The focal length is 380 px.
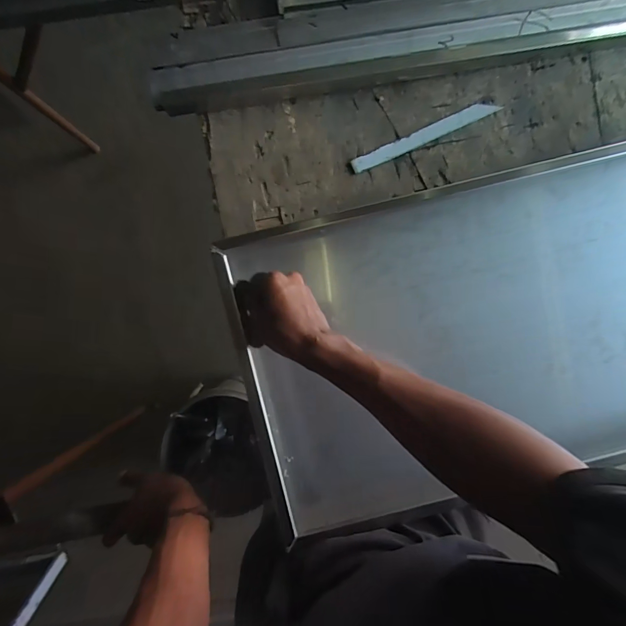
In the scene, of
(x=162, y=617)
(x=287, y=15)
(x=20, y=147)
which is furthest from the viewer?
(x=20, y=147)

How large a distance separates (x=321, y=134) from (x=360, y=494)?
48.7 centimetres

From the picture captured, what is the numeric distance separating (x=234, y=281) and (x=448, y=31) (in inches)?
16.95

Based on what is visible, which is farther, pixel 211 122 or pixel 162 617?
pixel 211 122

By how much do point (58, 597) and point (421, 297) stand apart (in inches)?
64.85

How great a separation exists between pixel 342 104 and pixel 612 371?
20.92 inches

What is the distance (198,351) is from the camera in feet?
4.643

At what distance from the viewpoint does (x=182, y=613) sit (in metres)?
0.353

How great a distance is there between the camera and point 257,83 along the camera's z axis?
509 millimetres

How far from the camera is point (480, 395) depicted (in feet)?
1.699

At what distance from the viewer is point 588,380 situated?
54.5 cm

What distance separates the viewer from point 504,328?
527 millimetres

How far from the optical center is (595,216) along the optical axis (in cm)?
53.7

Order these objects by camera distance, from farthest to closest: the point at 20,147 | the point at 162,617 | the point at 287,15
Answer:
the point at 20,147, the point at 287,15, the point at 162,617

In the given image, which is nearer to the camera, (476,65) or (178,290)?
(476,65)

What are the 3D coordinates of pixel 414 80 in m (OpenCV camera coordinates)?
(0.140, -0.320, 0.529)

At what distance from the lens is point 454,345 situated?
518mm

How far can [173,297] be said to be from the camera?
1.389m

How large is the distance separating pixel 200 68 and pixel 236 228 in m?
0.209

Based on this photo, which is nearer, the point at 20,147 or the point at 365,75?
the point at 365,75

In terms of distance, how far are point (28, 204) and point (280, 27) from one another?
1.098 meters

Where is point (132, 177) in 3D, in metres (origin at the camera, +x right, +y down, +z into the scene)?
(-0.632, -0.472, 1.342)

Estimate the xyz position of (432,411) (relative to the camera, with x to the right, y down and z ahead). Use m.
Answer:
(0.102, 0.085, 0.329)
